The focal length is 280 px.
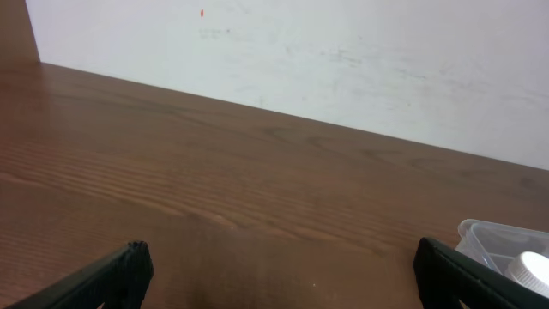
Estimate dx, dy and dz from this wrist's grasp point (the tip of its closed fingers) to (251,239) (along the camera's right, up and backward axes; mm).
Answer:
(-27, -59, -214)

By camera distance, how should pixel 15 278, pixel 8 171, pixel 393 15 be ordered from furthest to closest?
pixel 393 15 → pixel 8 171 → pixel 15 278

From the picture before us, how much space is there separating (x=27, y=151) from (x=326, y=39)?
509 mm

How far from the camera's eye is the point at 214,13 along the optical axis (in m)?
0.54

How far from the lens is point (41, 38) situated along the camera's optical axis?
58.8 cm

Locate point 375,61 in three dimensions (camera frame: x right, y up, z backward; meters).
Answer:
(0.196, 0.187, -0.554)

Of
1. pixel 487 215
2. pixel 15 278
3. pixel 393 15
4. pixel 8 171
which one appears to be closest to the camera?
pixel 15 278

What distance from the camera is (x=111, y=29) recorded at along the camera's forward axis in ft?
1.86

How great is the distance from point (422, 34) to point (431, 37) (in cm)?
1.9

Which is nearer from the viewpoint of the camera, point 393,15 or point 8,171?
point 8,171

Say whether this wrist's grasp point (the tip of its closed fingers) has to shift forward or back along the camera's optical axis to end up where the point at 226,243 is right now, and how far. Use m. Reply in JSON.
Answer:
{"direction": "forward", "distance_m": 0.203}

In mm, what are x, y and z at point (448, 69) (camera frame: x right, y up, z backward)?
(340, 171, -549)

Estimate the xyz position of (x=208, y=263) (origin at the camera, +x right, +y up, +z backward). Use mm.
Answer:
(-67, -107, -274)

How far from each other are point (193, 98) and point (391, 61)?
417 mm

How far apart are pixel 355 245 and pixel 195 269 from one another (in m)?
0.18

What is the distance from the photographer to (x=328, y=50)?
1.807 feet

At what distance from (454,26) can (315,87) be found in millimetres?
277

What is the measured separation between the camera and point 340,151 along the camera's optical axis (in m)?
0.53

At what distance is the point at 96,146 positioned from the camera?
0.40 m

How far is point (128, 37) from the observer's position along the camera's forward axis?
22.53 inches

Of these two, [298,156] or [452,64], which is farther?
[452,64]

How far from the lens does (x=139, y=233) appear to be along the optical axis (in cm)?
28.8

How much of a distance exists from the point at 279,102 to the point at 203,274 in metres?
0.43

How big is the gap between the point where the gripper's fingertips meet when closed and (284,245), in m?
0.23

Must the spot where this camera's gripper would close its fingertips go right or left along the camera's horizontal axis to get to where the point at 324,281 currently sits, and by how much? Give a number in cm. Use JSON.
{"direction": "right", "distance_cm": 4.9}

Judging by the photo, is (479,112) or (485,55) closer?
(485,55)

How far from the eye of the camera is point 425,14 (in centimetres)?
50.5
